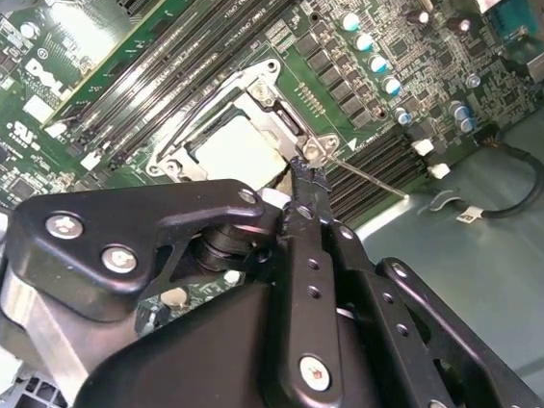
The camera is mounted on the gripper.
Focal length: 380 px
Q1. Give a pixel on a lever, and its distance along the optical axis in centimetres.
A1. (373, 177), 24 cm

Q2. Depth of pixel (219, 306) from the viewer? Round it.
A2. 8 cm

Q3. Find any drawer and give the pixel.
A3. no drawer visible

